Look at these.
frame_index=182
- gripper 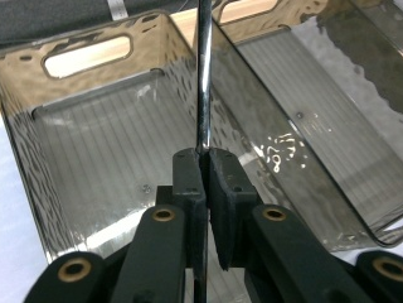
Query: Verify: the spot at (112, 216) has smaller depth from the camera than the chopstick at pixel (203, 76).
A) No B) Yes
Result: A
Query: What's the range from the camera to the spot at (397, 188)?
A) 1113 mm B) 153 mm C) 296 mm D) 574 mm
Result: C
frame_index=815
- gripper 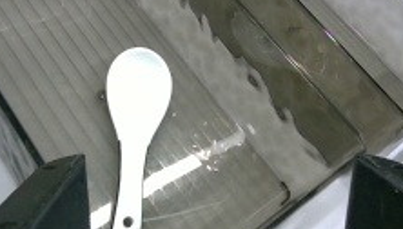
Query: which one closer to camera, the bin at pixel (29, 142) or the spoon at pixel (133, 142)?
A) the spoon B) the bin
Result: B
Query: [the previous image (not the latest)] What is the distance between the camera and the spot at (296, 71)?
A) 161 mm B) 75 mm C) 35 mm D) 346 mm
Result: D
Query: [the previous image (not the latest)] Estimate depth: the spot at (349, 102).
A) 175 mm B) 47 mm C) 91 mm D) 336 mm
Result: D
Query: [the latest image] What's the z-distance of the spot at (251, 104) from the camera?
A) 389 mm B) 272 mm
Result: B
